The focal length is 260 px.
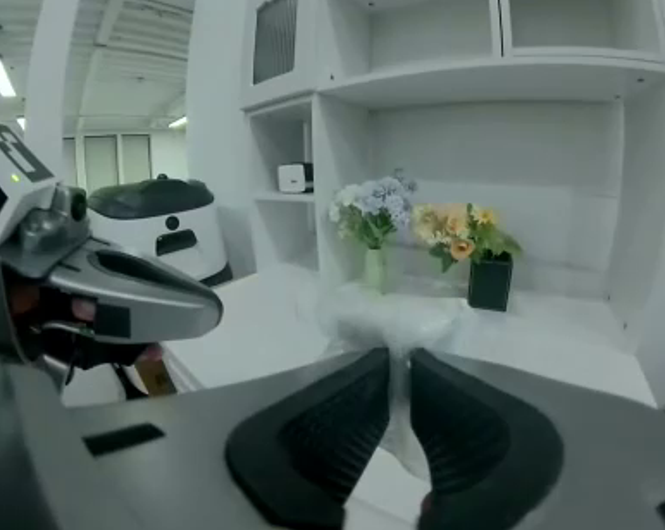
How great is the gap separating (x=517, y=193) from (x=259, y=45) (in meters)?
0.826

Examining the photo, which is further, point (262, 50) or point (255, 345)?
point (262, 50)

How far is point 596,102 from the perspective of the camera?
1.043 ft

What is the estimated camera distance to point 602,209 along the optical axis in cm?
39.4

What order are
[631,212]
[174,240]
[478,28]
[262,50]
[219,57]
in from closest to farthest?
[631,212] → [478,28] → [262,50] → [174,240] → [219,57]

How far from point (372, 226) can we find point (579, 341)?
498mm

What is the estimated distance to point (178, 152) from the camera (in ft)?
19.116

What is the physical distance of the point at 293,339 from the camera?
20.84 inches

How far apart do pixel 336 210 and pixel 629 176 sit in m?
0.679

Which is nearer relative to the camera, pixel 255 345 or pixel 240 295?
pixel 255 345

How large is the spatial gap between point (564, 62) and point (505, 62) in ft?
0.319

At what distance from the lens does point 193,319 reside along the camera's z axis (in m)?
0.157

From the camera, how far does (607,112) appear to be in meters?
0.310

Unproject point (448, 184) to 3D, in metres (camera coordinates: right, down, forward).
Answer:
(0.313, -0.217, 0.634)

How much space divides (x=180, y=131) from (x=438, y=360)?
751.4 centimetres

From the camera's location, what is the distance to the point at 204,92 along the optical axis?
1.338 meters

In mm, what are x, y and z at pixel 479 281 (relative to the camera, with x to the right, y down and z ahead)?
(310, 43, 498)

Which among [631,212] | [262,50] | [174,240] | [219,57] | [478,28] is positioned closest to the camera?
[631,212]

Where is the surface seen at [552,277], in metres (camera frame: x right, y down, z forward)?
(0.550, 0.053, 0.515)

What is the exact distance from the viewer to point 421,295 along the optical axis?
647mm

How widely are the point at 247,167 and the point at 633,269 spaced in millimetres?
1006

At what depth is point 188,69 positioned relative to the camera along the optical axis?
1.450 m

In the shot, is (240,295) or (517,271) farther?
(240,295)
